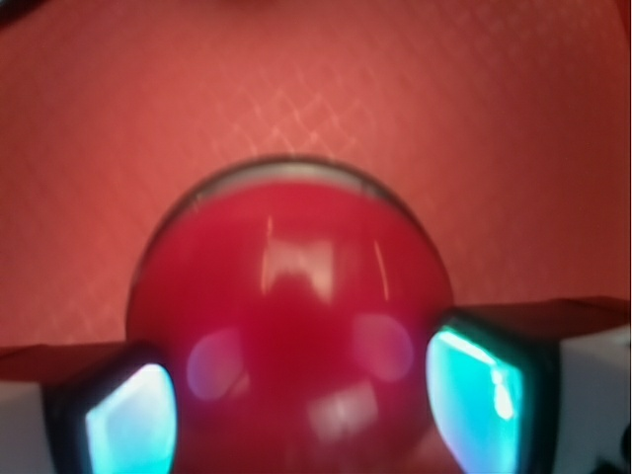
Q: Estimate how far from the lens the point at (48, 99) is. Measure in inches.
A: 3.6 in or so.
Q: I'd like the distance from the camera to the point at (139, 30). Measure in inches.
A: Depth: 3.6 in.
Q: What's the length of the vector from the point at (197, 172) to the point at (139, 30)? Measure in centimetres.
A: I'd say 4.7 cm.
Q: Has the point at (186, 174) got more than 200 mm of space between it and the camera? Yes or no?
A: No
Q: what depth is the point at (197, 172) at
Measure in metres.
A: Its depth is about 0.094 m.
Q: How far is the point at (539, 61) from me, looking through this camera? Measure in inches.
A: It's 3.9 in away.
